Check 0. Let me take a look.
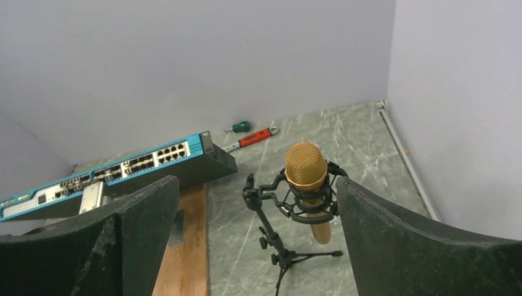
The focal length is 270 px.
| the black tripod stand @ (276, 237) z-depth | 472 mm |
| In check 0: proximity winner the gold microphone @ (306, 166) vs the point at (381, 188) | The gold microphone @ (306, 166) |
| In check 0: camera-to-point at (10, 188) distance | 824 mm |
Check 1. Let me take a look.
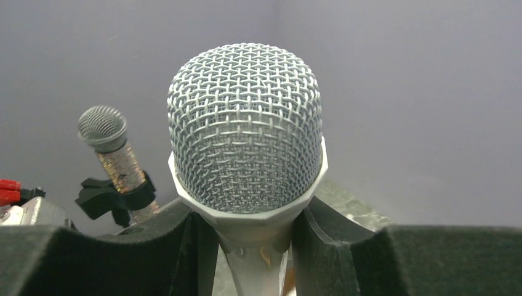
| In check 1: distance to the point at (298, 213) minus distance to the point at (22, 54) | -324 mm |
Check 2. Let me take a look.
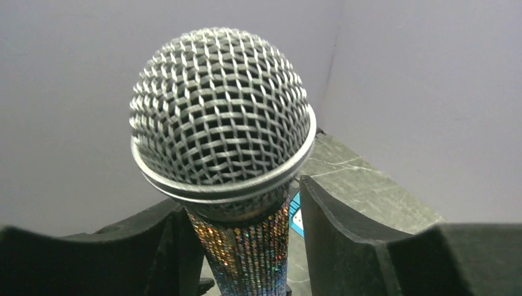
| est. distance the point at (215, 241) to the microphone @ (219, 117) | 53 mm |
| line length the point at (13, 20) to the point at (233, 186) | 379 mm |
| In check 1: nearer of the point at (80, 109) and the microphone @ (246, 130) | The microphone @ (246, 130) |
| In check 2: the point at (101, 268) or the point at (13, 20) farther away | The point at (13, 20) |
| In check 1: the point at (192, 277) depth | 81 mm |
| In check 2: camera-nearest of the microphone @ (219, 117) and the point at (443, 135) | The microphone @ (219, 117) |
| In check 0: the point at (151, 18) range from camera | 643 mm |
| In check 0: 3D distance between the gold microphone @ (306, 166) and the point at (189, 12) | 536 mm |
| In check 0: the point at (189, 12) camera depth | 637 mm |
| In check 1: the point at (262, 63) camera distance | 78 mm |
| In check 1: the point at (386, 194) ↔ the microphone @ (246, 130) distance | 784 mm |
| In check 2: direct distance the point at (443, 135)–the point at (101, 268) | 608 mm |
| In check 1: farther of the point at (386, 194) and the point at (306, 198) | The point at (386, 194) |
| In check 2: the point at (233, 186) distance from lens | 70 mm |
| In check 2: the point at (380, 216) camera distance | 577 mm |
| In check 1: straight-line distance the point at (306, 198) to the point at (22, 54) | 534 mm |
